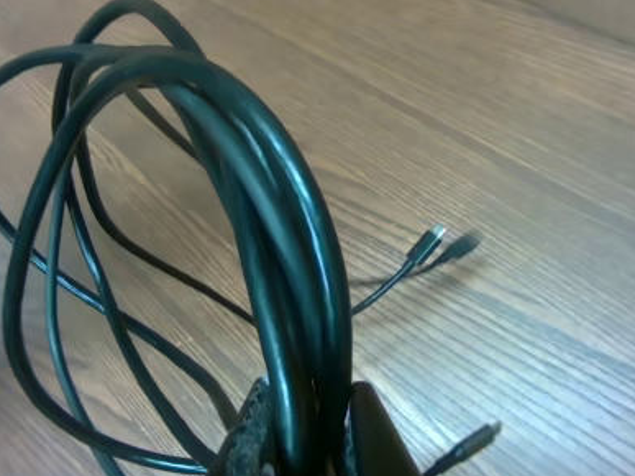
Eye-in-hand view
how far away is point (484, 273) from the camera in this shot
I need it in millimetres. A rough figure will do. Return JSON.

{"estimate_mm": 429}

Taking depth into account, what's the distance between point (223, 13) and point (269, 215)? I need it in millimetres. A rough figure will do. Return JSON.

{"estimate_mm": 604}

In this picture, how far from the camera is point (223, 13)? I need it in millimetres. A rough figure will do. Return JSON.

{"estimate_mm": 624}

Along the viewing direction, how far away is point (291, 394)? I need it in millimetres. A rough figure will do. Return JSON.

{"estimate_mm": 82}

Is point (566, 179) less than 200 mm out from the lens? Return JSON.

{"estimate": false}

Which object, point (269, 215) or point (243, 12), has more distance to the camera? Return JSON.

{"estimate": "point (243, 12)"}

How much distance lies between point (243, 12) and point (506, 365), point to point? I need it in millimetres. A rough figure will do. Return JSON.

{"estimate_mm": 480}

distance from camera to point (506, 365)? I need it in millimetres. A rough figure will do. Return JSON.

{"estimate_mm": 399}

